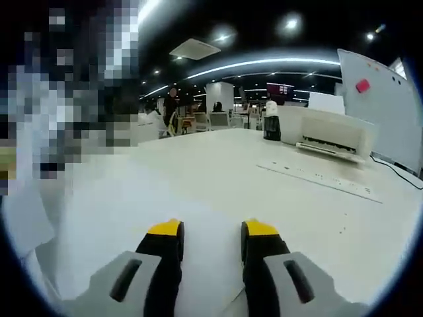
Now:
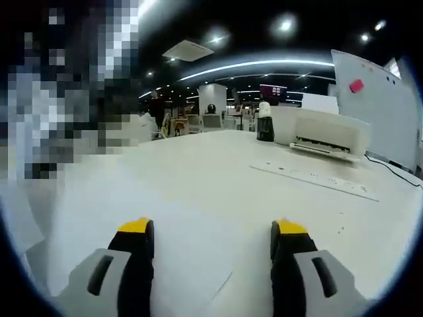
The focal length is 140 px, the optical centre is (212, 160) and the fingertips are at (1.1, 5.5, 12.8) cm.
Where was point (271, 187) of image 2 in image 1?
[278, 186]
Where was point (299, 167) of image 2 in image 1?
[304, 167]
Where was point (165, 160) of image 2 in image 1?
[174, 159]
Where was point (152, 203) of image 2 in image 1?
[162, 202]
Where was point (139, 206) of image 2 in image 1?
[150, 205]
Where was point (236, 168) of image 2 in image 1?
[244, 166]
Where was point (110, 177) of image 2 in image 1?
[120, 176]
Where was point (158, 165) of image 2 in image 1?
[167, 164]
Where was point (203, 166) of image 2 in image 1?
[212, 164]
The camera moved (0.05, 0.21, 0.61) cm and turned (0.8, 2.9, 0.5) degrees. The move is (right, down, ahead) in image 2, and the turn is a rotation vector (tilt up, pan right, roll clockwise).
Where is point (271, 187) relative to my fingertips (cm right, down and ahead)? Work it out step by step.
Match in image 1: (278, 186)
Lens distortion: small
Corrected for the turn = (278, 186) rotated by (-0.8, -2.9, -0.5) degrees = (270, 187)
Shift in x = 270 - 271 = -1 px, too small to triangulate
Estimated depth ~ 18.9 cm
Right of the camera ~ 8.8 cm
Down from the camera ~ 4.0 cm
Offset = (right, down, depth) - fingertips = (8.8, 4.0, 18.9) - (1.1, 5.5, 12.8) = (7.7, -1.5, 6.1) cm
Between the fingers? no
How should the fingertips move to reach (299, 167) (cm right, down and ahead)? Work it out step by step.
Match in image 1: (304, 167)
Lens distortion: too large to triangulate
Estimated depth ~ 26.4 cm
Right of the camera ~ 19.1 cm
Down from the camera ~ 1.5 cm
Offset = (right, down, depth) - fingertips = (19.1, 1.5, 26.4) - (1.1, 5.5, 12.8) = (18.0, -4.0, 13.6) cm
Between the fingers? no
